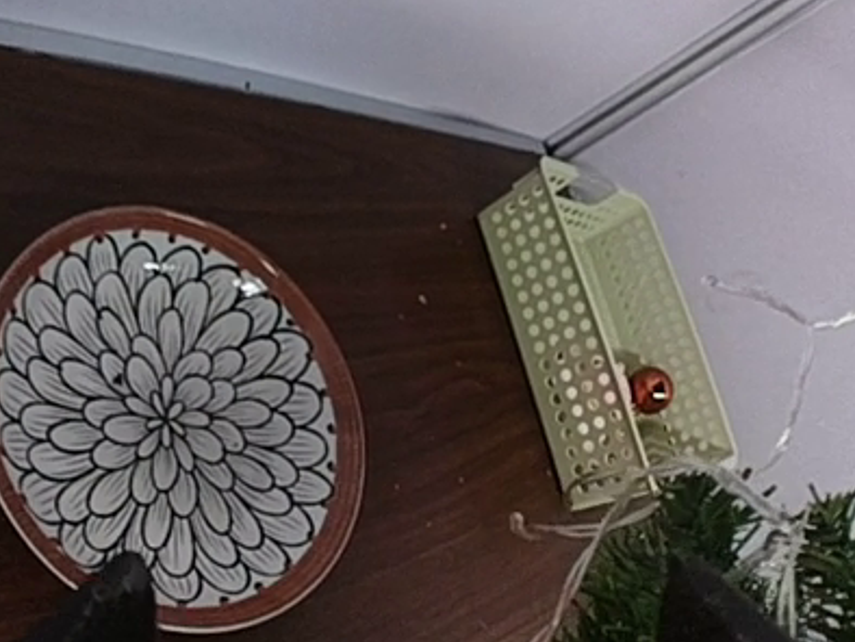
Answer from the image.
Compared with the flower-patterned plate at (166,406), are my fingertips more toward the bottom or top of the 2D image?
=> bottom
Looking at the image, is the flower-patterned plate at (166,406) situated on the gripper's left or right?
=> left
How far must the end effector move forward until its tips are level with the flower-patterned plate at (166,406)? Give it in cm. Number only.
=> 20.5
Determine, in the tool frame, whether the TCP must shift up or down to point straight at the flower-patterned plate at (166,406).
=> down
